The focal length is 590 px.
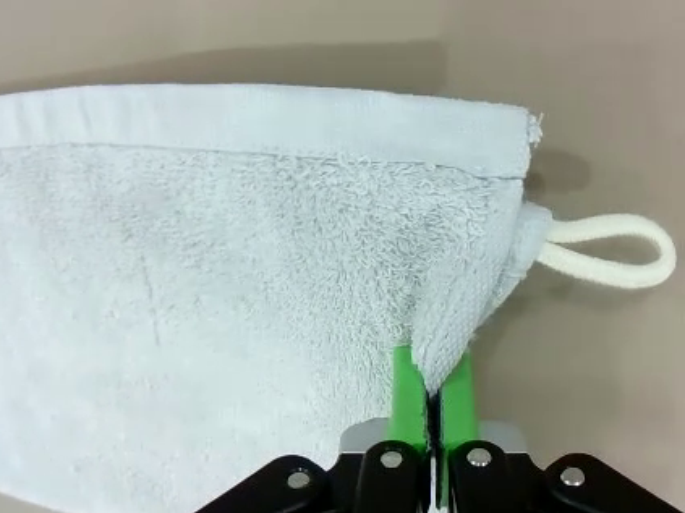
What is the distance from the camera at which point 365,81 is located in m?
0.160

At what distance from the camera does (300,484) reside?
97 millimetres

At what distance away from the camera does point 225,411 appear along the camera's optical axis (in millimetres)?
177

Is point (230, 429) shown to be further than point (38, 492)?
No

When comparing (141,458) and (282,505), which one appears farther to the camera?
(141,458)

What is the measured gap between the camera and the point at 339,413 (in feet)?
0.539

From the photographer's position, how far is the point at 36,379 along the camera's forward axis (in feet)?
0.634

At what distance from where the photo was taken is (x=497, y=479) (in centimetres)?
9.4

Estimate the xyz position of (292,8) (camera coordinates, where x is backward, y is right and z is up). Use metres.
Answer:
(-0.155, -0.015, 0.069)

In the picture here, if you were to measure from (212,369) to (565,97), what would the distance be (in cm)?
13.0

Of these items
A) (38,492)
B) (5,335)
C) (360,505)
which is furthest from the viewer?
(38,492)

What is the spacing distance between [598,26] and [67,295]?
7.07 inches

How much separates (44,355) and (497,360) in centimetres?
15.5

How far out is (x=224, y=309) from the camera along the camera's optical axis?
0.164 metres

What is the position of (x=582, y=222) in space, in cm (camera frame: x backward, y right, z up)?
(-14.9, 6.4, 0.9)

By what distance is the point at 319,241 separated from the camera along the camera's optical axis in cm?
14.7

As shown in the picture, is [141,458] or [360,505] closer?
[360,505]

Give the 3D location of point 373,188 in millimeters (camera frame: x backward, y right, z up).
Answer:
(-138, 7, 16)

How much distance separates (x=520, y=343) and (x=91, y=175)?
0.142 m

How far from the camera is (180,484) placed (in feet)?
0.641

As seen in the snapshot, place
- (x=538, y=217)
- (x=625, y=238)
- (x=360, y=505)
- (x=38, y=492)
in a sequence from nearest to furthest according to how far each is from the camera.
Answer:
(x=360, y=505) < (x=538, y=217) < (x=625, y=238) < (x=38, y=492)

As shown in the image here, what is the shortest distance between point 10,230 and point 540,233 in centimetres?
16.2

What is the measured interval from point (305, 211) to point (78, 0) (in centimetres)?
10.5
